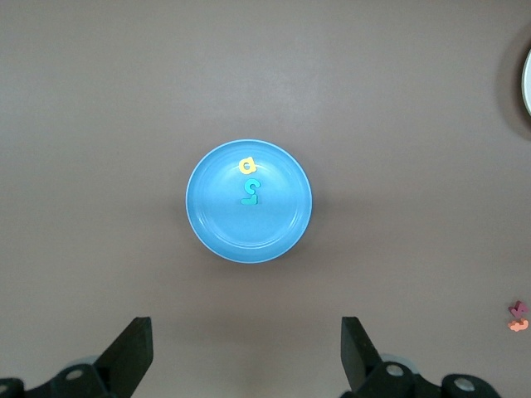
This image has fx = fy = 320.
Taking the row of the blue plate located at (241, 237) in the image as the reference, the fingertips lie below it.
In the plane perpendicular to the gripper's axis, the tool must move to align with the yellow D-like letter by 2.3 cm to the left and 9.0 cm up.
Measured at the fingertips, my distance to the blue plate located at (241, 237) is 36.8 cm.
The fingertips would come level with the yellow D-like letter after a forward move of 35.6 cm.
